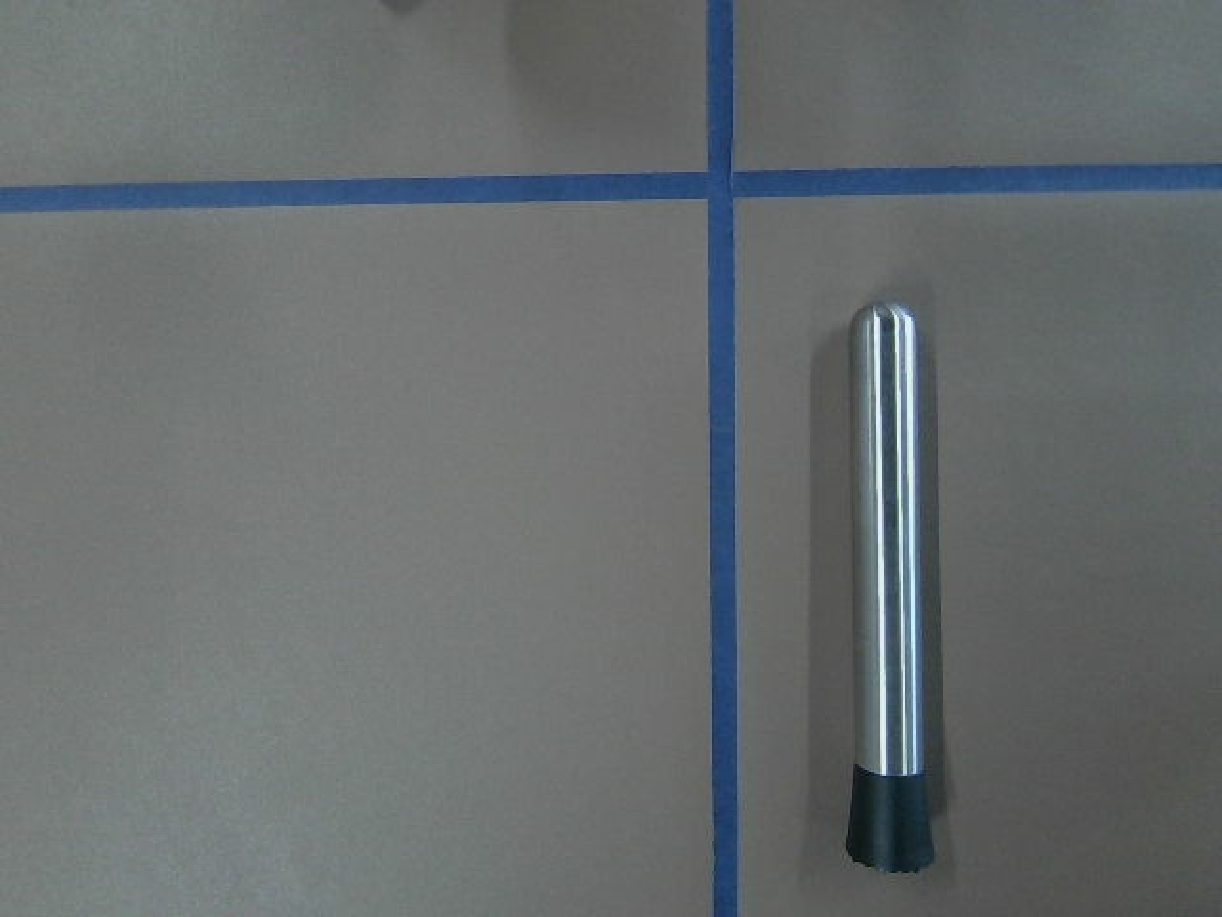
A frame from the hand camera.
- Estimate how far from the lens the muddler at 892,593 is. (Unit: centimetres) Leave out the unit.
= 32.5
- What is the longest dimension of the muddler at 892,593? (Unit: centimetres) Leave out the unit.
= 20.8
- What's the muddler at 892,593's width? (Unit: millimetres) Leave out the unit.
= 25
